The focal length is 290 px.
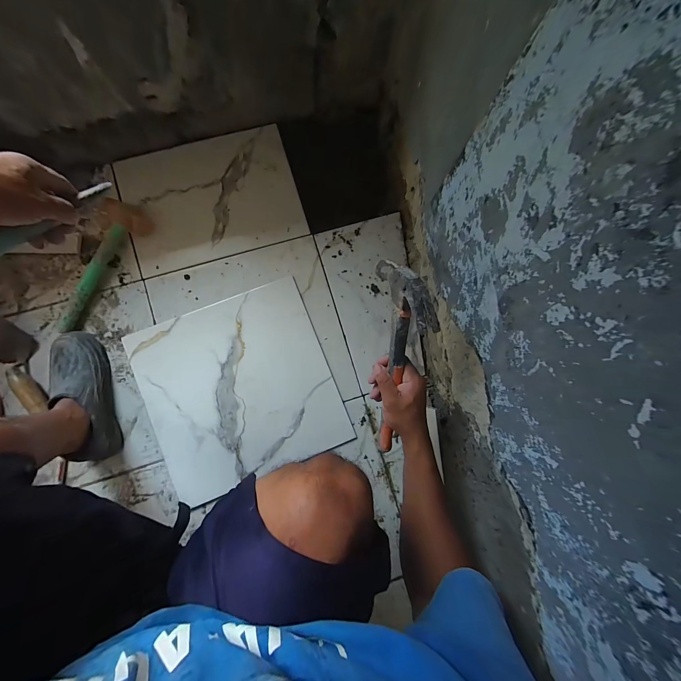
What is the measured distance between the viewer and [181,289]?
67.1 cm

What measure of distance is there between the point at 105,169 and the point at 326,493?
872mm

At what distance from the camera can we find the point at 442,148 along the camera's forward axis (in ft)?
1.457

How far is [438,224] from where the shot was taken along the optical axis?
0.487 metres

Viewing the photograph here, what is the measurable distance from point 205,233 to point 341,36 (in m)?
0.483

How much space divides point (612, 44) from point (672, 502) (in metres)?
0.295

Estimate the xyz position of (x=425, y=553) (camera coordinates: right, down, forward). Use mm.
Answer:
(114, 287, 391)

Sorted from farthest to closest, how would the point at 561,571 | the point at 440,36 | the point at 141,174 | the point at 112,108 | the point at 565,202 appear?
the point at 141,174 > the point at 112,108 > the point at 440,36 > the point at 561,571 > the point at 565,202

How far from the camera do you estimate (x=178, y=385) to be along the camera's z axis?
64.2 centimetres

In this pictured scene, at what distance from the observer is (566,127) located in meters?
0.228

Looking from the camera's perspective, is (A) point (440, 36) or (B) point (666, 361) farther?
(A) point (440, 36)

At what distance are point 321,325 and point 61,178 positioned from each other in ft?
1.541

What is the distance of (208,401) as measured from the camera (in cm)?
64.3

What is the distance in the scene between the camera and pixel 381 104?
69.9 cm

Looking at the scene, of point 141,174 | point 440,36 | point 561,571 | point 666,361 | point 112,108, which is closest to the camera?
point 666,361

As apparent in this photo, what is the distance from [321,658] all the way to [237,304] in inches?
23.14

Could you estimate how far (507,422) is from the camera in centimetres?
34.7

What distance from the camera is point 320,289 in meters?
0.689

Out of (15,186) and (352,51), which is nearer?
(15,186)

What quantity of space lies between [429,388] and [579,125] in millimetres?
540

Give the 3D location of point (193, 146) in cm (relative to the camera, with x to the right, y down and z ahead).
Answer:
(-35.2, -46.6, 69.5)

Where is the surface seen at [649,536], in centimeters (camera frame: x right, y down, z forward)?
(21.0, 13.3, 19.7)

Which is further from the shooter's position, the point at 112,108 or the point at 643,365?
the point at 112,108
